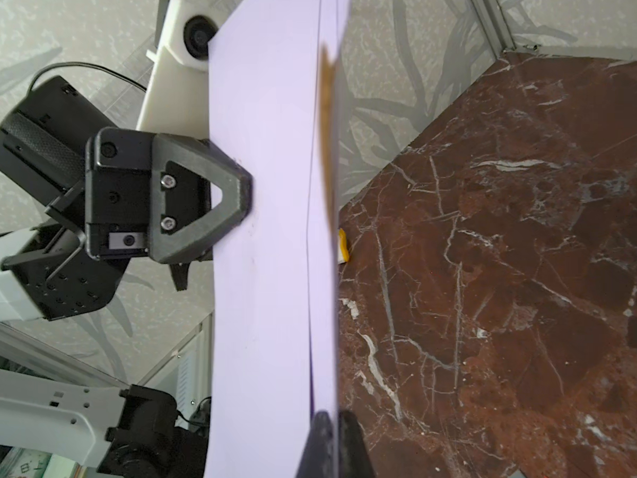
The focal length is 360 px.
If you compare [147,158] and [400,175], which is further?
[400,175]

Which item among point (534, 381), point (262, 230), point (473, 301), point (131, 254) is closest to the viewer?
point (262, 230)

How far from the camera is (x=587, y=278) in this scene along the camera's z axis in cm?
32.4

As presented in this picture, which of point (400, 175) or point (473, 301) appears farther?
point (400, 175)

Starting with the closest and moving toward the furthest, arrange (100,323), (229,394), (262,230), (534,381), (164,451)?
(262,230), (229,394), (534,381), (164,451), (100,323)

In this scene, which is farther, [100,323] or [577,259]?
[100,323]

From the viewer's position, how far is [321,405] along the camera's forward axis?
0.12m

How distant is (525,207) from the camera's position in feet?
1.35

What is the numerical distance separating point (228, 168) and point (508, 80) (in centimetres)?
58.5

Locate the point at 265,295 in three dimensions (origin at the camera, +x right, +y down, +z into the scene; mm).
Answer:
(-22, 22, 154)

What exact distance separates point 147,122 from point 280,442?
0.18 meters

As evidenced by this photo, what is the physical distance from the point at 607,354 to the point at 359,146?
0.51m

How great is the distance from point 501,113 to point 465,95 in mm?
112

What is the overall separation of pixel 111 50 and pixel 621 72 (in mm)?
710

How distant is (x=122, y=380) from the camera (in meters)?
0.81

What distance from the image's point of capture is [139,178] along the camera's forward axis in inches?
8.05

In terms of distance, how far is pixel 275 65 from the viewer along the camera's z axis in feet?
0.48

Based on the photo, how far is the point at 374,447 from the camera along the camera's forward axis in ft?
1.22

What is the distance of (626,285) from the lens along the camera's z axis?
0.30 m

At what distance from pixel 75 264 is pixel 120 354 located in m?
0.59

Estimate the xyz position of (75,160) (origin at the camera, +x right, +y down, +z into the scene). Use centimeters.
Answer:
(-16.2, -5.0, 24.3)

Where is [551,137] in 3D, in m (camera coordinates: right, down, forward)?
(0.301, -0.123, 0.445)

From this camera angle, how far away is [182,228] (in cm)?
18.5
